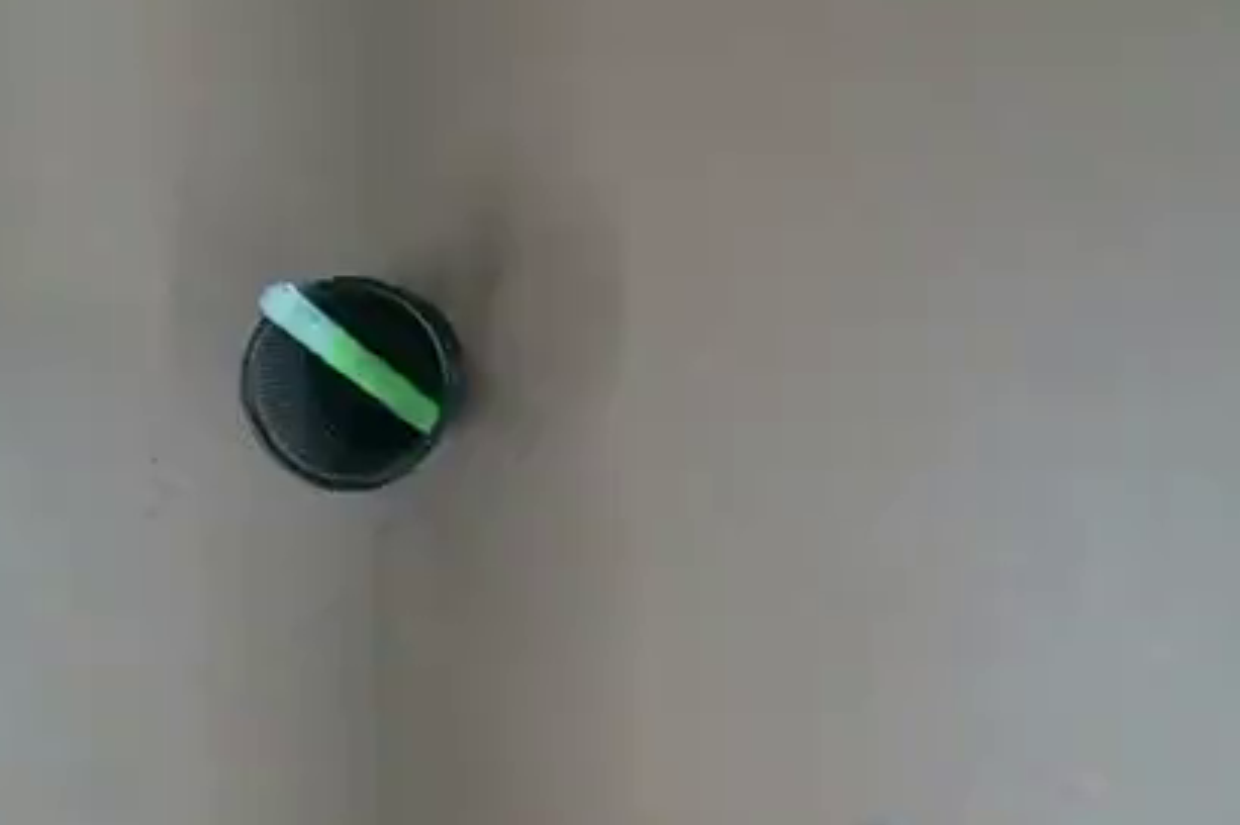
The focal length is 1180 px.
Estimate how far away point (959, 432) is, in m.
0.577
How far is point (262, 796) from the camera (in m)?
0.607
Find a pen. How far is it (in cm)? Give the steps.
Location: (353, 353)
Edge pixels: (268, 292), (433, 426)
Size in the image = √((433 - 268)² + (426 - 292)²) = 213 px
Actual size ≈ 9.1 cm
Depth = focal length · actual size / size in the image = 1180 · 9.1 / 213 = 50.4 cm
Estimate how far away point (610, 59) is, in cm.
56.8
